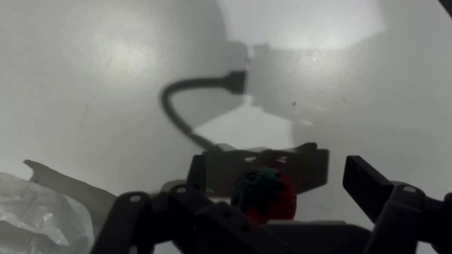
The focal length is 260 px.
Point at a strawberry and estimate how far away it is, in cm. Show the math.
Position in the image: (266, 197)
Edge pixels: (231, 195), (296, 195)
Span in the image = 296 − 231 = 65 px
Real span ≈ 4.1 cm
Depth = focal length × real span / span in the image = 260 × 4.1 / 65 = 16.4 cm
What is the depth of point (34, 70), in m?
0.17
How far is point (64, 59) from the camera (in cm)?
17.4
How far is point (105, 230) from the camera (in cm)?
9.0
